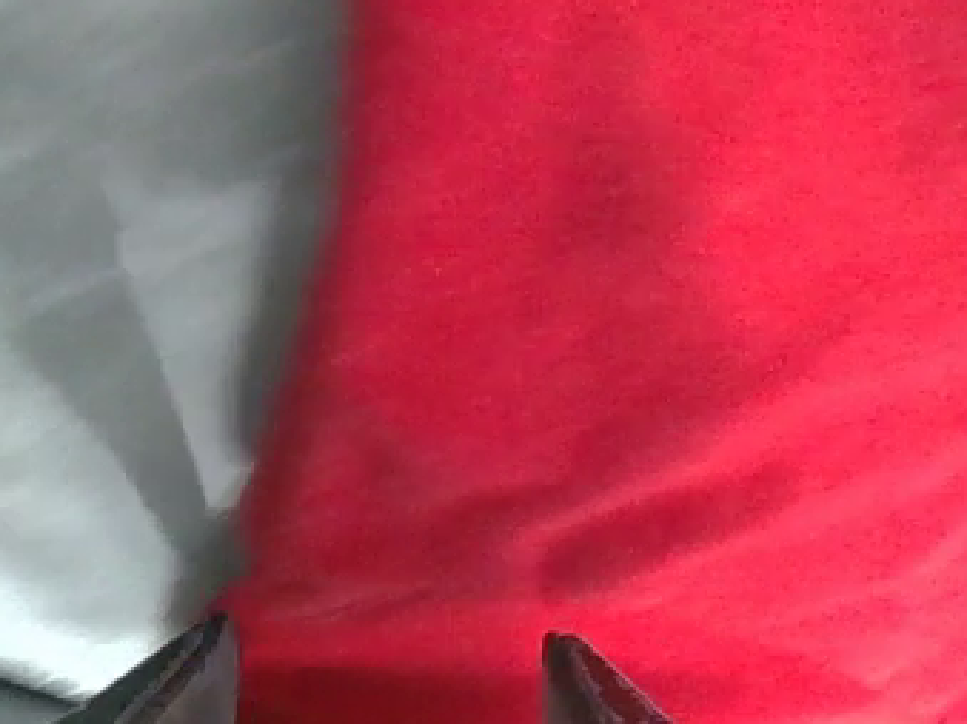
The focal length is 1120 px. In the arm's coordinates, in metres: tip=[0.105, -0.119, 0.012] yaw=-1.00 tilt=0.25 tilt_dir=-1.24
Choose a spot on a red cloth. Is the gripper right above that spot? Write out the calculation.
Red cloth: at (828, 320)
Spot straight below the gripper: (373, 598)
Offset right in the picture: about 0.053 m
Offset up in the picture: about 0.043 m
Picture right, in the arm's axes = (cos(yaw), sin(yaw)) = (cos(-1.00), sin(-1.00)) = (0.540, -0.841)
Picture up, in the arm's axes = (-sin(yaw), cos(yaw)) = (0.841, 0.540)
Move = offset right * picture right + offset up * picture up = 0.053 * (0.540, -0.841) + 0.043 * (0.841, 0.540) = (0.065, -0.021) m
New position = tip + move = (0.105, -0.119) + (0.065, -0.021) = (0.170, -0.140) m
Length of the move = sqrt(0.065^2 + (-0.021)^2) = 0.068 m
Lined up (within 0.02 m)? 0.068 >= 0.02, so no
